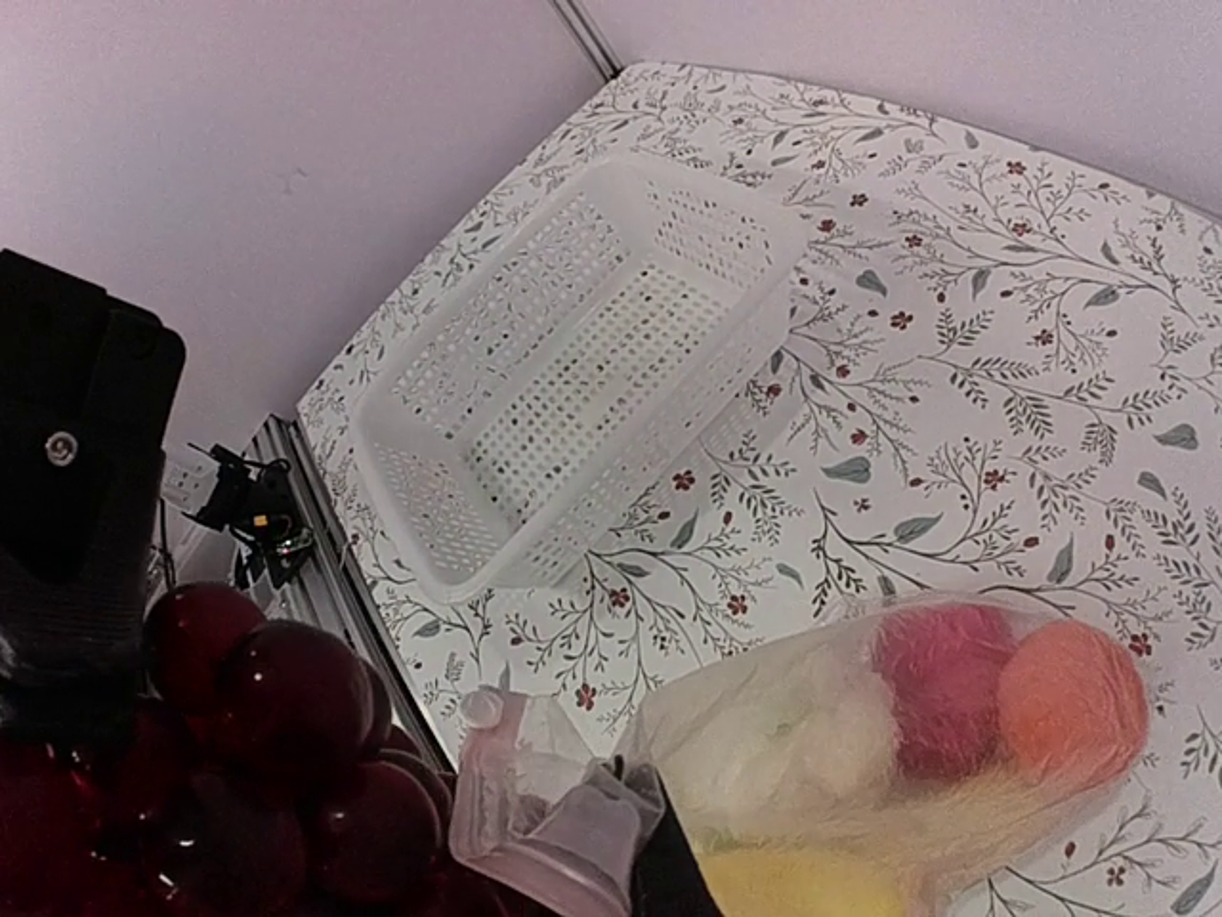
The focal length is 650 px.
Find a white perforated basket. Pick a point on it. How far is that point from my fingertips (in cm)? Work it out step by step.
Where the fingertips would meet: pixel (621, 787), depth ≈ 9.3 cm
White perforated basket: pixel (569, 367), depth ≈ 58.3 cm
Forward = object depth - fingertip depth = 58.3 - 9.3 = 49.0 cm
Right of the fingertips ≈ -4.0 cm
Down from the fingertips ≈ -13.0 cm
Straight-line distance = √(forward² + right² + down²) = √(49.0² + (-4.0)² + (-13.0)²) = 50.9 cm
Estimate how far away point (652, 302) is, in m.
0.57
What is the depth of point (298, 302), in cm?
81.5
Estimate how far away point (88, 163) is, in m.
0.55
